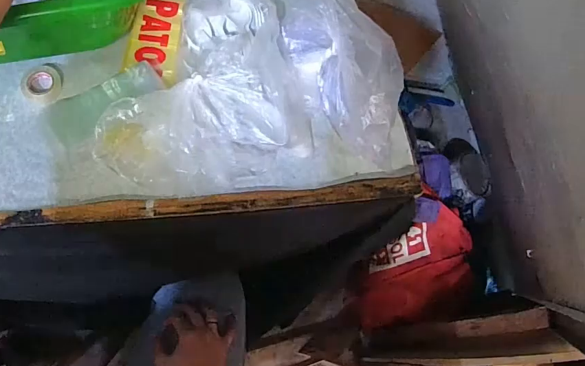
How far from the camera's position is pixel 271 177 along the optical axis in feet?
1.40

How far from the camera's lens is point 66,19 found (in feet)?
1.13

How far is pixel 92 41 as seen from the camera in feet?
1.22

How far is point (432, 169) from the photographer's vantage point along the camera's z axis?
4.069 feet

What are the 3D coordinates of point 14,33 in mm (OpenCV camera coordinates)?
(-262, -152, 327)

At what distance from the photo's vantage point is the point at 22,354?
0.79 metres

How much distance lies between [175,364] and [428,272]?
2.880 feet

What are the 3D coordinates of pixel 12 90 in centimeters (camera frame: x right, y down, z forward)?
(-27.5, -9.7, 34.8)

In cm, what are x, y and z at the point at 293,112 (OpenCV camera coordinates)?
(0.2, -6.9, 42.1)

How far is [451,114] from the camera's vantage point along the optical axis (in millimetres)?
1594

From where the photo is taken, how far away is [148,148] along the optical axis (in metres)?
0.37

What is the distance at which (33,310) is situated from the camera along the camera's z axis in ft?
2.69

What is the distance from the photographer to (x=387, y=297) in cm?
119.6
